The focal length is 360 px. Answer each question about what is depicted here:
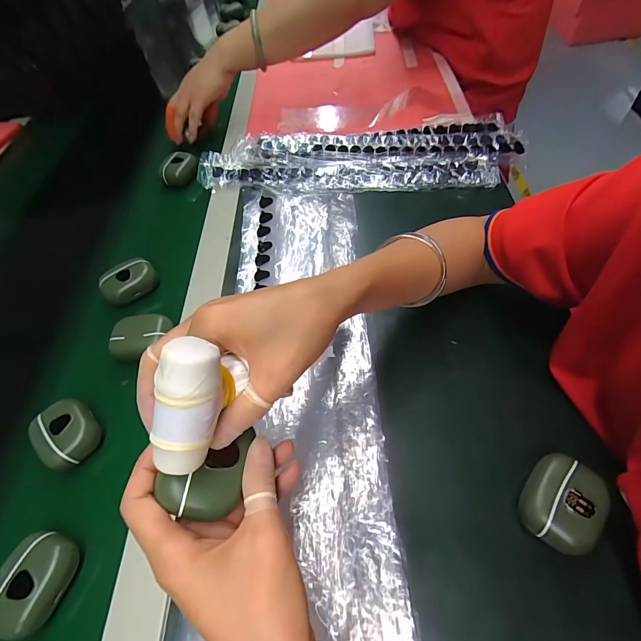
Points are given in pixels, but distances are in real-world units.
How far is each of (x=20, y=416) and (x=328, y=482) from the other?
82.6 centimetres

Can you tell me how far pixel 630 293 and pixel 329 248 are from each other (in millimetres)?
274

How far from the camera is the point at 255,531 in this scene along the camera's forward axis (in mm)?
171

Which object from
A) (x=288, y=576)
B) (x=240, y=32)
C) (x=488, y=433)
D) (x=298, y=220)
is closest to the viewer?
(x=288, y=576)

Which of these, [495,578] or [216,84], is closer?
[495,578]

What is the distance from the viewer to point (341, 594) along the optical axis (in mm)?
236

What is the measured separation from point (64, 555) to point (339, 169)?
48.6 cm

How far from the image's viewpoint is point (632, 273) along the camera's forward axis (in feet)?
0.710

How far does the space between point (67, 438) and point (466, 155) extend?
53.8 cm

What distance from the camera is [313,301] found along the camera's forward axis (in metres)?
0.193

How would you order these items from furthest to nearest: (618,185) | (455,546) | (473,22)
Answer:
(473,22) → (455,546) → (618,185)

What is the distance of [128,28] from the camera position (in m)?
0.903

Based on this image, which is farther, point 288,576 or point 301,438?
point 301,438

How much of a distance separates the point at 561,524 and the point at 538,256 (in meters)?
0.180

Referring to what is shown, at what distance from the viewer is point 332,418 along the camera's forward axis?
12.10 inches

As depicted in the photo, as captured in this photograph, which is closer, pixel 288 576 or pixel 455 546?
pixel 288 576

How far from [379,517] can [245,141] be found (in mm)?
505

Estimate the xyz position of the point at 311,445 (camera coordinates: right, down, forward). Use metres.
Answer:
(-0.007, 0.103, 0.295)

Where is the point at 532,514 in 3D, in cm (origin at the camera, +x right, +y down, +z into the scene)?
(14.5, 13.2, 24.3)

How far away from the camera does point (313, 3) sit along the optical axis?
0.496m

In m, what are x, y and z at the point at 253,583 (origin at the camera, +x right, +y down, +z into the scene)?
(-0.029, 0.114, 0.155)

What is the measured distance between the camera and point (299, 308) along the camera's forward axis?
0.618ft

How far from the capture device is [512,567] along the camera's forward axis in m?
0.241
